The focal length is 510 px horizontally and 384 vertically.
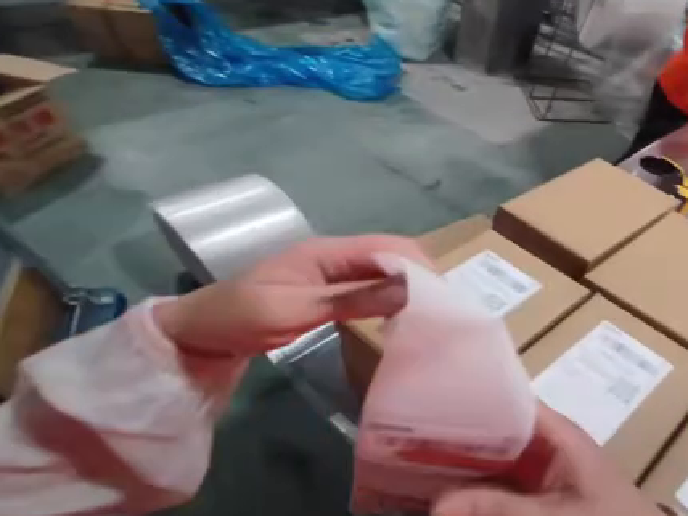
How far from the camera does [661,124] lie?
128.1 centimetres

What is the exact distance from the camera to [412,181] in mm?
1993

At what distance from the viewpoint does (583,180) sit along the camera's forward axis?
56.8cm

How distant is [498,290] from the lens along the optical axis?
0.47 m

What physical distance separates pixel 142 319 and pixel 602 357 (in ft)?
1.13

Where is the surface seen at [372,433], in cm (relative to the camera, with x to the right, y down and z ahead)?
(1.7, 10.9, 27.1)

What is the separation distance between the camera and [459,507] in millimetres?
233

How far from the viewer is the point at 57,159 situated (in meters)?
2.14

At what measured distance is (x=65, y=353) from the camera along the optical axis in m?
0.29

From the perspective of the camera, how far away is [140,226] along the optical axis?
1.75 metres

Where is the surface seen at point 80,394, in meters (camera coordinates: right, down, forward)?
(-0.101, 0.071, 0.272)

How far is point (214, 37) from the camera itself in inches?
104.01

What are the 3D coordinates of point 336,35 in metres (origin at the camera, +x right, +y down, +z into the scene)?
(-0.076, -1.967, 3.355)
